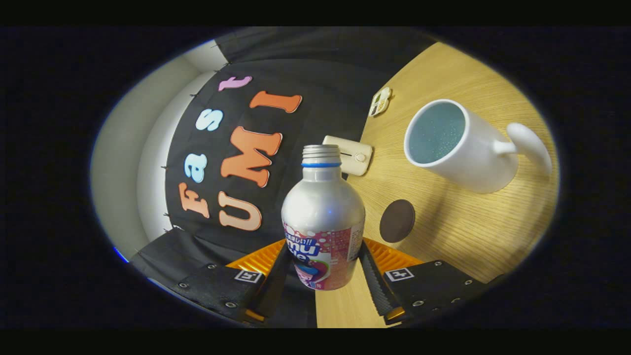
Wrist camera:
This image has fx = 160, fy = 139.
How far does the camera sit from the spot at (x=189, y=204)?
=> ~83.1 centimeters
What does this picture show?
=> A fisheye view shows a gripper at a silver bottle, with a white mug on a wooden surface and colorful letters on black fabric.
Quick check: how far is the dark round coaster at (x=397, y=220) from the silver metal bottle at (x=323, y=207)?
=> ~23.6 centimeters
Verify: the dark round coaster at (x=397, y=220) has smaller depth from the camera than the silver metal bottle at (x=323, y=207). Yes or no?
=> No
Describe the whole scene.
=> A black and orange gripper is positioned around a silver bottle with a colorful label in the middle of a fisheye view. To the right, a white mug and a dark round disc are on a light wooden surface. To the left, colorful letters spelling "Fast UMI" are set against black fabric.
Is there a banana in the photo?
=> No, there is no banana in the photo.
